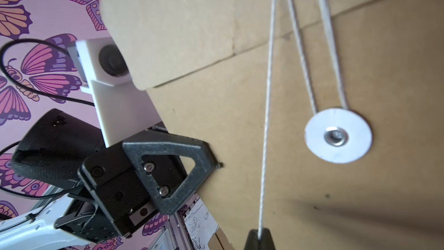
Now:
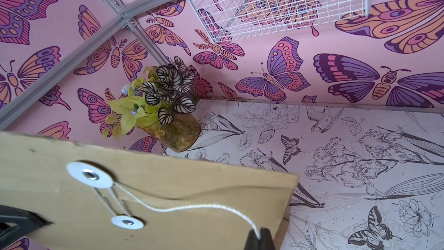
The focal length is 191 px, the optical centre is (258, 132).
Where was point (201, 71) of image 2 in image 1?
hidden
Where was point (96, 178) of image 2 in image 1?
moved
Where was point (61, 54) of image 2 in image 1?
hidden
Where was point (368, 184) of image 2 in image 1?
out of view
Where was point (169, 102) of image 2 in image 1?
hidden
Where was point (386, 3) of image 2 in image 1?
out of view
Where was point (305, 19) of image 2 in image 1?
out of view
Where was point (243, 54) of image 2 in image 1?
hidden
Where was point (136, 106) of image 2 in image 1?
hidden
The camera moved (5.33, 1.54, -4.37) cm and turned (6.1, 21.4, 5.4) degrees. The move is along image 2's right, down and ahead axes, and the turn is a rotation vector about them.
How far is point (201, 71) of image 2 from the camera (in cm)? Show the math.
Same point in image 1: hidden, so can't triangulate
Depth by eye ≈ 78.2 cm
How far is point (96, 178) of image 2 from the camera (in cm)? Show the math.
Same point in image 1: it moved, so can't triangulate
Depth by eye ≈ 11.2 cm
